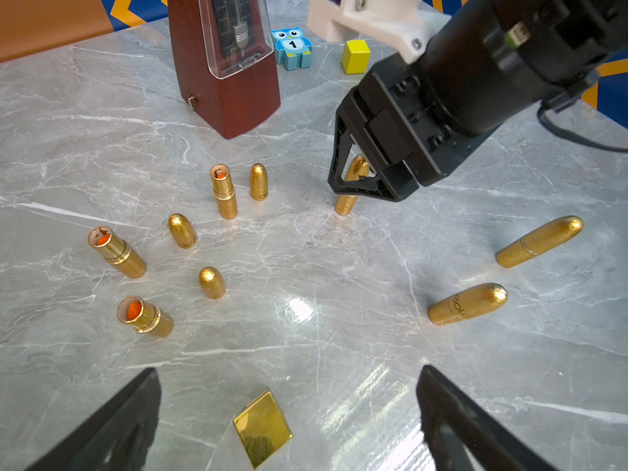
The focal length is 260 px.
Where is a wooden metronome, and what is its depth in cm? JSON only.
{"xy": [221, 41], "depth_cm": 25.1}
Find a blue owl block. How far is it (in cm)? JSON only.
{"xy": [292, 44], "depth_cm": 38.4}
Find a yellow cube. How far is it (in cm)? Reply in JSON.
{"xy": [355, 57], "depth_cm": 37.2}
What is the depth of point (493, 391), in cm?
21.6
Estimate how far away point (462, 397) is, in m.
0.077
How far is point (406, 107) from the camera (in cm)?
14.0
